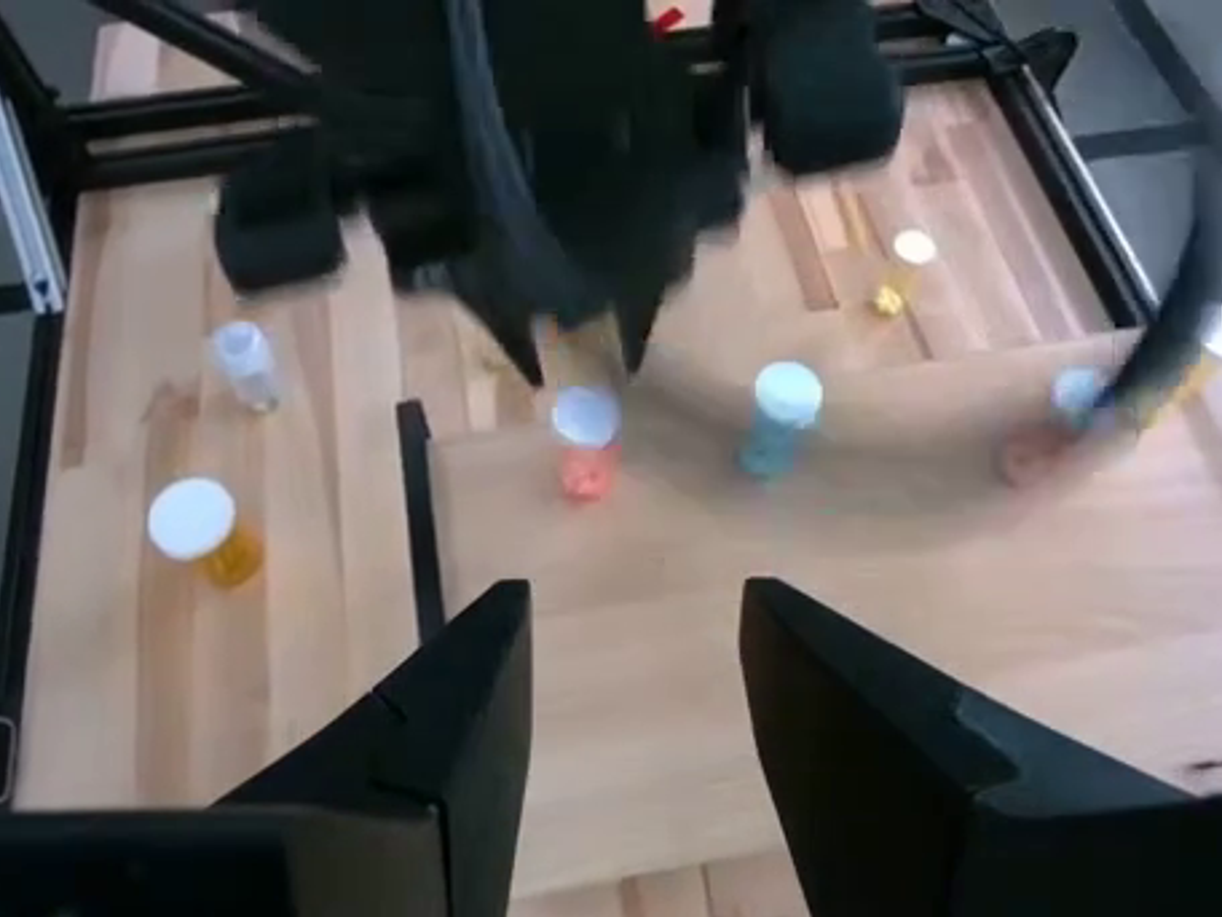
Input: Could you tell me whether the white cap seen at (188, 524) would fit into a gap 2.9 cm wide?
Output: no
Input: What's the length of the vector from the pale blue bottle seen at (789, 387) to the white cap seen at (188, 524)?
Output: 32.8 cm
Input: what is distance of the pale blue bottle seen at (789, 387) to the camera
Output: 34.2 cm
